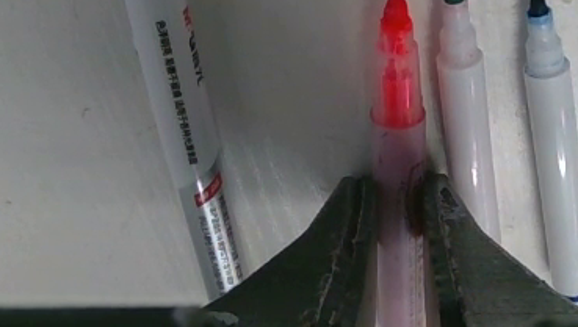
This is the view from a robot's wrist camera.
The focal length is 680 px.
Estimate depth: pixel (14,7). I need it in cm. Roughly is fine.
13 centimetres

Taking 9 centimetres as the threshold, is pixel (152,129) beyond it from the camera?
yes

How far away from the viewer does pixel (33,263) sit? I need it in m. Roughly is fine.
0.17 metres

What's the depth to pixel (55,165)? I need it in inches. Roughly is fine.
6 inches

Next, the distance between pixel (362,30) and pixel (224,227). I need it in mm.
52 millimetres

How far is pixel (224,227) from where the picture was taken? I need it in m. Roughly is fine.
0.15 metres

